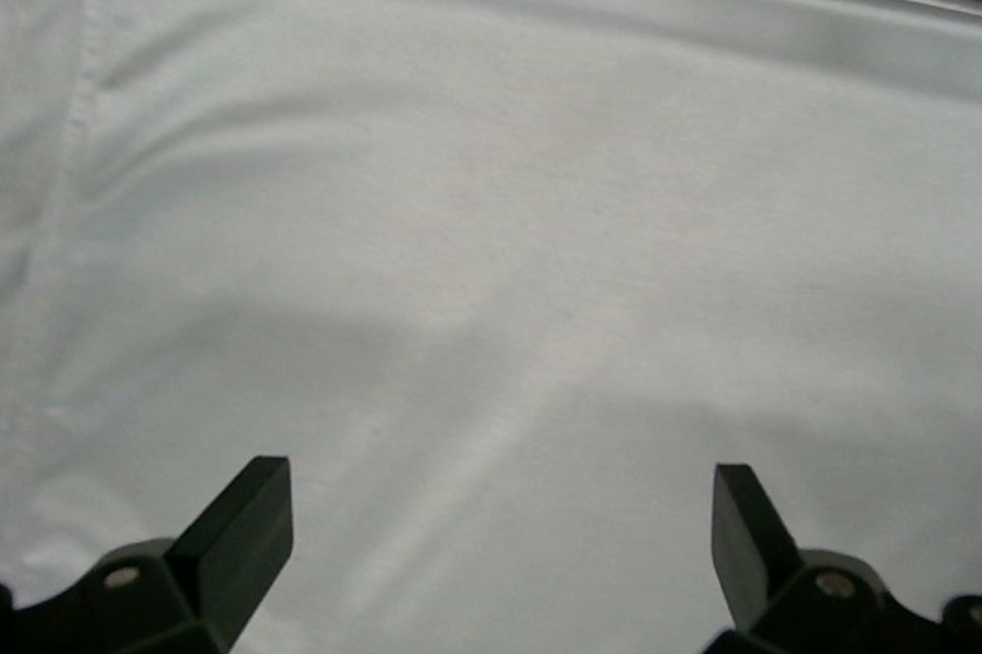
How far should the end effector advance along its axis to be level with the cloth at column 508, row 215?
16.3 centimeters.

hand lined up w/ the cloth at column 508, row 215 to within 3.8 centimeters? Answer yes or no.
No.

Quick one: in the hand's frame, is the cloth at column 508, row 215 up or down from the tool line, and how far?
Up 5.2 centimeters.

